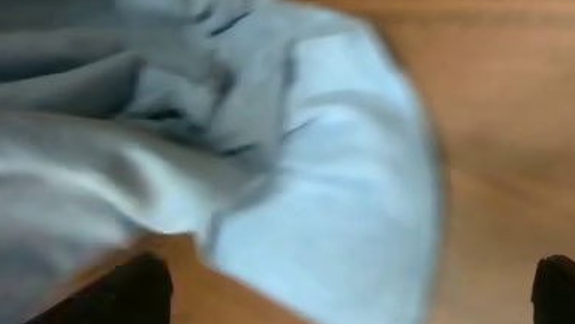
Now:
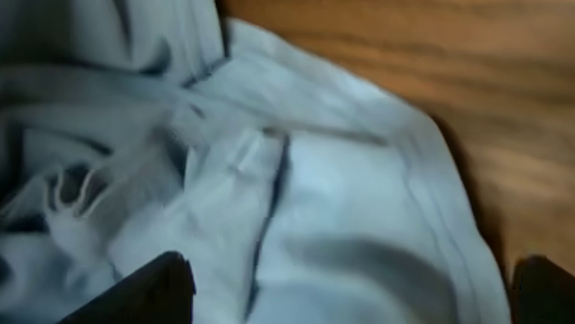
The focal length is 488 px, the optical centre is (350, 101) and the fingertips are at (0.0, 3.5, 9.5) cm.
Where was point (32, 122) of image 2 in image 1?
[144, 60]
